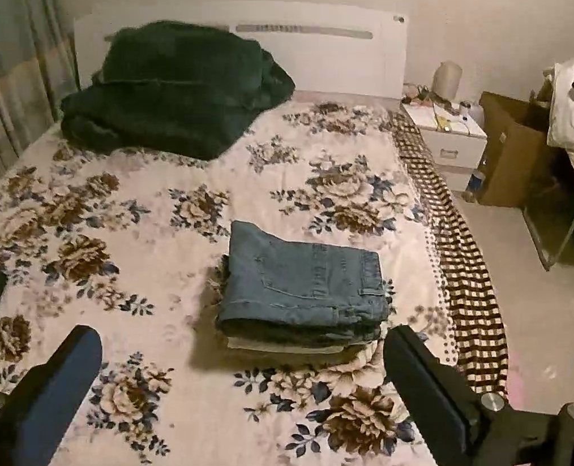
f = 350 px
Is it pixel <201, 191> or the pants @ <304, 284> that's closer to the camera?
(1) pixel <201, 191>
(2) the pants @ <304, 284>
(2)
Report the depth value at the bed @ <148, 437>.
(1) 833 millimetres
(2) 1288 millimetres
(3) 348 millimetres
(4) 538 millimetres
(4)
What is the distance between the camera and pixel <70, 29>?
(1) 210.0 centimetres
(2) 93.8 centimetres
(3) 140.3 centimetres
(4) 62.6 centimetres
(3)
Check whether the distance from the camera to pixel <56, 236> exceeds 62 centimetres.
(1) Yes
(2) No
(1)
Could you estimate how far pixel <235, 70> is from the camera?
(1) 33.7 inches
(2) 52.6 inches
(2)
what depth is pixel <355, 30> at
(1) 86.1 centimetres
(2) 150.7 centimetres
(2)
